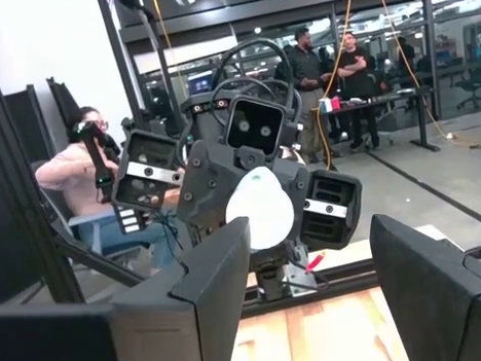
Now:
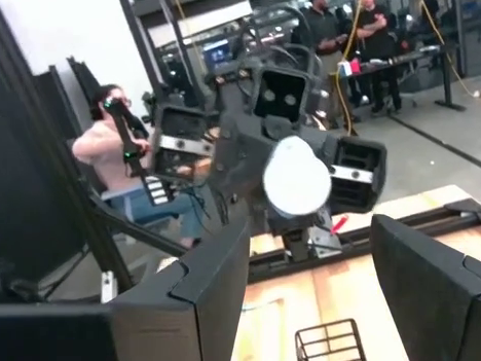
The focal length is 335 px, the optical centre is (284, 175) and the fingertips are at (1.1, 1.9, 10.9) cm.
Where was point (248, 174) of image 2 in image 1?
[216, 204]
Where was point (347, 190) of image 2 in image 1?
[321, 225]
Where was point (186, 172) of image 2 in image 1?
[153, 200]
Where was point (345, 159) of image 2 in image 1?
[320, 193]
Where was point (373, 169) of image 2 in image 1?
[348, 203]
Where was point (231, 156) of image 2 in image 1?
[201, 186]
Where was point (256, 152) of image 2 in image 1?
[225, 182]
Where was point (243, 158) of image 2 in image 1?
[212, 188]
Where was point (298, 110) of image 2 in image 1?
[274, 142]
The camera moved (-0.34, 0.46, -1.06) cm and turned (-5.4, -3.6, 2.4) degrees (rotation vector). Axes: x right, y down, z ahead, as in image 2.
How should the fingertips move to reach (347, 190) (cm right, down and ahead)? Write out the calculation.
Match in image 1: (321, 225)
Lens distortion: small
Corrected for the turn = (321, 225) rotated by (5.4, 3.6, -2.4) degrees = (343, 191)
Parallax in x = 343 - 347 = -4 px, too small to triangulate
Estimated depth ~ 28.2 cm
Right of the camera = (x - centre x) * depth / focal length = (347 - 284) * 28.2 / 335 = 5.3 cm
Down from the camera = (y - centre y) * depth / focal length = (190 - 175) * 28.2 / 335 = 1.3 cm
From the fingertips = (right, down, depth) - fingertips = (5.3, 1.3, 28.2) - (1.1, 1.9, 10.9) = (4.2, -0.6, 17.3) cm
Between the fingers? no
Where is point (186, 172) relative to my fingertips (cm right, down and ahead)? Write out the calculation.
Match in image 1: (153, 200)
Lens distortion: small
Corrected for the turn = (153, 200) rotated by (5.4, 3.6, -2.4) degrees = (178, 173)
Parallax in x = 178 - 186 = -8 px, too small to triangulate
Estimated depth ~ 26.9 cm
Right of the camera = (x - centre x) * depth / focal length = (186 - 284) * 26.9 / 335 = -7.9 cm
Down from the camera = (y - centre y) * depth / focal length = (172 - 175) * 26.9 / 335 = -0.2 cm
From the fingertips = (right, down, depth) - fingertips = (-7.9, -0.2, 26.9) - (1.1, 1.9, 10.9) = (-9.0, -2.1, 16.0) cm
Between the fingers? no
